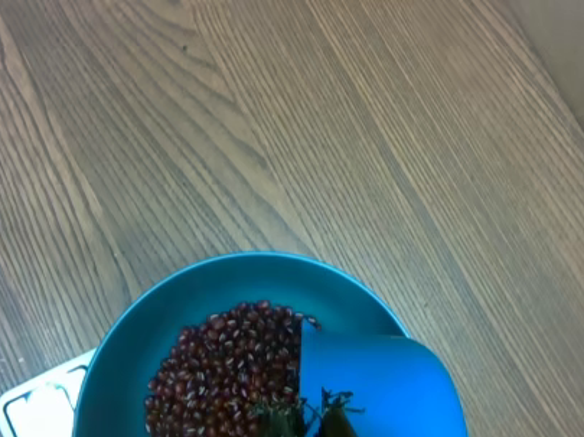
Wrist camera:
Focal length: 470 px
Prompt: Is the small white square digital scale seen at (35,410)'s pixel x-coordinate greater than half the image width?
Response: no

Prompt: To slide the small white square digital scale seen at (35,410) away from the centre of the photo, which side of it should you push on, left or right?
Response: right

